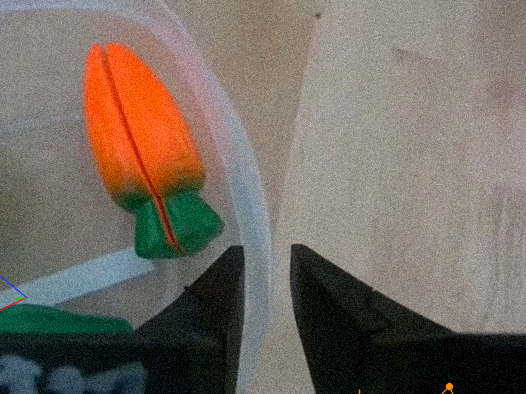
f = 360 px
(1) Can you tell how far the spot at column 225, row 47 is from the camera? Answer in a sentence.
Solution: Seen from the camera, the spot at column 225, row 47 lies at a depth of 18.1 centimeters.
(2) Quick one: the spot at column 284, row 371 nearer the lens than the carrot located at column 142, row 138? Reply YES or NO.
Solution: NO.
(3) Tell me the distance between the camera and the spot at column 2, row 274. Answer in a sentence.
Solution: Relative to the camera, the spot at column 2, row 274 sits at a depth of 13.3 centimeters.
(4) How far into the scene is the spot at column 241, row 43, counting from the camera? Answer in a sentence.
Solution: The distance between the lens and the spot at column 241, row 43 is 18.3 centimeters.
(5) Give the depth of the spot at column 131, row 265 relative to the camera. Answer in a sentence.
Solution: The camera is separated from the spot at column 131, row 265 by 14.5 centimeters.
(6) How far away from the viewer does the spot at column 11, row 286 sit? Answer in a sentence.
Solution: Along the camera's viewing axis, the spot at column 11, row 286 is 13.3 centimeters out.
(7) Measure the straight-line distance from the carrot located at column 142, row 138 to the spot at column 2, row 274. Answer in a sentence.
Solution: The estimated distance from the spot at column 2, row 274 to the carrot located at column 142, row 138 is 8.4 centimeters.
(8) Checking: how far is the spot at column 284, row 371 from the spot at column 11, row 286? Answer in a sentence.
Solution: As the crow flies, the spot at column 284, row 371 to the spot at column 11, row 286 is 11.8 centimeters.
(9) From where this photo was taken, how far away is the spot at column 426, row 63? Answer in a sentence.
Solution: Seen from the camera, the spot at column 426, row 63 lies at a depth of 20.5 centimeters.
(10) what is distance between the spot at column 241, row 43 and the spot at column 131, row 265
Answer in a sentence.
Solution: Measured in 3D, the distance from the spot at column 241, row 43 to the spot at column 131, row 265 is 12.4 centimeters.
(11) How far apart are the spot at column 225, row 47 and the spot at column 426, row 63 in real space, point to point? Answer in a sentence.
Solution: The real-world distance between the spot at column 225, row 47 and the spot at column 426, row 63 is approximately 11.3 centimeters.
